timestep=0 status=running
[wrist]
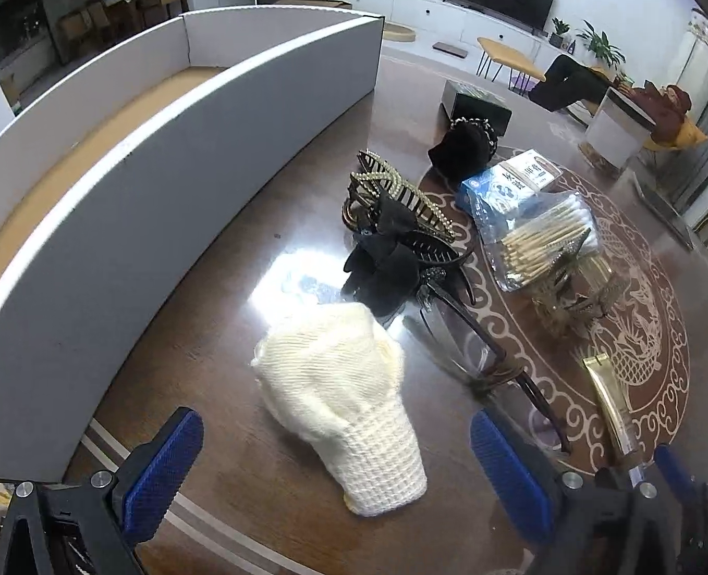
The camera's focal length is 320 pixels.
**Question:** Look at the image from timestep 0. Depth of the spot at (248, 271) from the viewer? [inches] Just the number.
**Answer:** 8.8

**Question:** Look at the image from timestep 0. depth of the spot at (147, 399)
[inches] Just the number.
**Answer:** 6.7

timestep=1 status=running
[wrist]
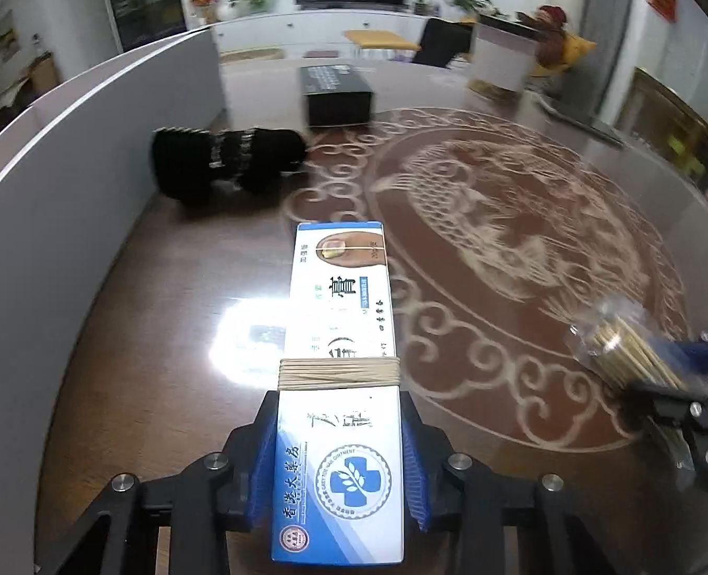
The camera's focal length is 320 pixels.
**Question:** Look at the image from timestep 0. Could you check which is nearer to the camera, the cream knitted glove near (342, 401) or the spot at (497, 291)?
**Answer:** cream knitted glove near (342, 401)

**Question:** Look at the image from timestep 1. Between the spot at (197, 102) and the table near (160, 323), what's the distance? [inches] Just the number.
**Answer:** 8.6

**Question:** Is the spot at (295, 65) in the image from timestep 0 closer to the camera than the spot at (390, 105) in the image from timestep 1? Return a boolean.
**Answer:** true

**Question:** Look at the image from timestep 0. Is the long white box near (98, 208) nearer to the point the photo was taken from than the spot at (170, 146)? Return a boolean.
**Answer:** true

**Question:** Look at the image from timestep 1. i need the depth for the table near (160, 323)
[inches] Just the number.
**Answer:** 5.8

